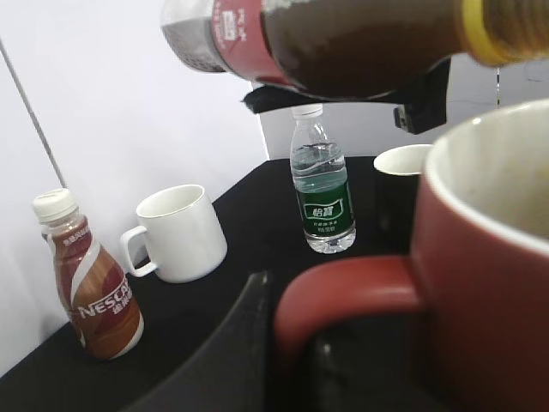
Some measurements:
What's the z-distance of the point at (163, 60) from the camera? [centimetres]
Roughly 59.6 cm.
Find the depth of the point at (156, 205). [centimetres]
Roughly 51.2 cm.
how about the point at (211, 218), is it farther than 60 cm from the camera
Return a boolean.
False
Estimate the camera's range to the point at (170, 369). [centimetres]
Roughly 36.0 cm.
